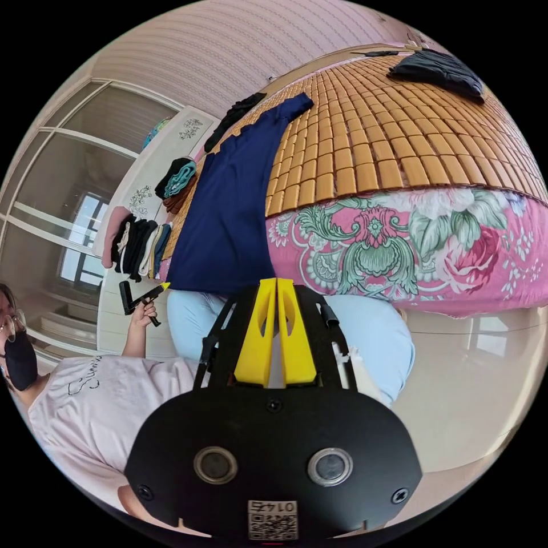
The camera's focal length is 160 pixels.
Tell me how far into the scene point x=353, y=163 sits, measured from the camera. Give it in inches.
5.8 in
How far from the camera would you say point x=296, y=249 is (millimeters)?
187 mm
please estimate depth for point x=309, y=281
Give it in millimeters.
184 mm
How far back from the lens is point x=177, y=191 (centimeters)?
70.7 cm
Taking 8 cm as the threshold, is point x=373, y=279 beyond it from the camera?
yes
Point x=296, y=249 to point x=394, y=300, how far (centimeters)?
12.4 cm
